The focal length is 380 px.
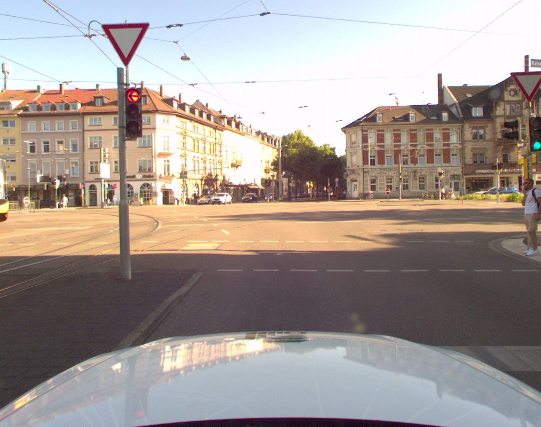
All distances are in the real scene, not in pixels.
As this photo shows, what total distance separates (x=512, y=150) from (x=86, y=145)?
64549 mm

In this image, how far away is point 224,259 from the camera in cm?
814

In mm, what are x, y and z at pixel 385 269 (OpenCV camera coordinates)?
(2156, 1022, 7133)

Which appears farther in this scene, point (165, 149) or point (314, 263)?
point (165, 149)

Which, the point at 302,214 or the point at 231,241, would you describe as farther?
the point at 302,214

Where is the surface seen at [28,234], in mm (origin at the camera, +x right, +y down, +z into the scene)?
(-8715, 736, 13664)

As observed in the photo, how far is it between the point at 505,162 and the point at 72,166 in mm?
65429

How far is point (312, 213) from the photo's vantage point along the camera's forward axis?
71.9 ft

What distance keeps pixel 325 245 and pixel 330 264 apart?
2.28 m

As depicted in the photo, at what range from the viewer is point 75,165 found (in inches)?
2300

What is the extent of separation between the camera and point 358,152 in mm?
57474

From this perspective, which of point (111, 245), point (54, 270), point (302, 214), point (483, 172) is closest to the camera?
point (54, 270)

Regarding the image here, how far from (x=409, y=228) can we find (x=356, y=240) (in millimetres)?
3931

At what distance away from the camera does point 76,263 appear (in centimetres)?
778

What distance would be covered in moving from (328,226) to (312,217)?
4431 mm

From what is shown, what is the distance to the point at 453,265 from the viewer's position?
7477 millimetres

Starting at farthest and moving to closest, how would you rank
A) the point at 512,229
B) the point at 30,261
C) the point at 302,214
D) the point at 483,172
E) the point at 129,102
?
the point at 483,172
the point at 302,214
the point at 512,229
the point at 30,261
the point at 129,102

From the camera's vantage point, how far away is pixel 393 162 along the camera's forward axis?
57054mm

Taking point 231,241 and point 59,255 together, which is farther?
point 231,241

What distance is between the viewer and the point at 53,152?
190 feet

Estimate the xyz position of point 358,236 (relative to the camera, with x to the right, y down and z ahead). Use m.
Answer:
(2.76, 0.69, 11.93)

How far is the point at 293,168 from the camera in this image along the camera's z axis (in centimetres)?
6733

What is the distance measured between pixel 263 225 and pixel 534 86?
10035 mm
